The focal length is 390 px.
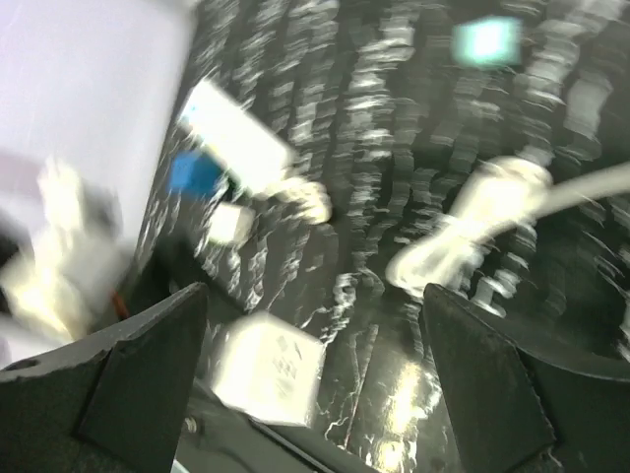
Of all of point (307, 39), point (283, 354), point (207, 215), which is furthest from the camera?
point (207, 215)

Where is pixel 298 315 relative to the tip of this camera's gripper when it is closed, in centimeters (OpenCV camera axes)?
(-2.6, 8.3, 37.6)

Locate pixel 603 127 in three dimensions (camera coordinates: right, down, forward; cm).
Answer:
(26.3, -10.4, 35.2)

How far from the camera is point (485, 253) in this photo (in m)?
0.395

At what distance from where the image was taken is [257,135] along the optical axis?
59.5cm

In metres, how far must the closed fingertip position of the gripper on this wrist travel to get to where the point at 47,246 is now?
0.143

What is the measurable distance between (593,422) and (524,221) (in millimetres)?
361

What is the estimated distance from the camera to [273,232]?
1.906 ft

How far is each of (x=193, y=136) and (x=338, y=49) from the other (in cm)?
34.2

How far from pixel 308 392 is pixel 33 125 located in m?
0.726

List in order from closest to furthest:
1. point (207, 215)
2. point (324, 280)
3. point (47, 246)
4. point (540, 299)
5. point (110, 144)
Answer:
point (47, 246) → point (540, 299) → point (324, 280) → point (207, 215) → point (110, 144)

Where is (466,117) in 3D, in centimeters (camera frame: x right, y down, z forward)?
(16.6, -13.8, 43.2)

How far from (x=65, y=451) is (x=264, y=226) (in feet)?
1.747

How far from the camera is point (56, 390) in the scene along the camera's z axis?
0.207 feet

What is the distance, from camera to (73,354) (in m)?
0.081

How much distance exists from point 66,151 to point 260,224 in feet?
1.446

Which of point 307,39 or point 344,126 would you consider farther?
point 307,39

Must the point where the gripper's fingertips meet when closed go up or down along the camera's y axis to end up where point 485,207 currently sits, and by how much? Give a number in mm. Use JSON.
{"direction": "up", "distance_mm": 52}

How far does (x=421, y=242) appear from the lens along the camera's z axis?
43.8 centimetres

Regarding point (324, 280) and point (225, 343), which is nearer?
point (225, 343)

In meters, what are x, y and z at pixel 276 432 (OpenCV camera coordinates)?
(-0.058, 0.260, 0.522)

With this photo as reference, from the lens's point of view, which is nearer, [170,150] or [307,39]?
[307,39]

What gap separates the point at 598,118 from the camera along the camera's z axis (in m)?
0.356

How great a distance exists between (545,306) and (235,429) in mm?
441

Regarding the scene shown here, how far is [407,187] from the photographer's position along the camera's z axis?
46.1 centimetres

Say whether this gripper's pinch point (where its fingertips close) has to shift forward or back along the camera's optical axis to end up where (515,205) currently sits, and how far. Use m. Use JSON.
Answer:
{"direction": "forward", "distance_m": 0.212}

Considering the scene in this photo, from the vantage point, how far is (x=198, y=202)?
707 mm
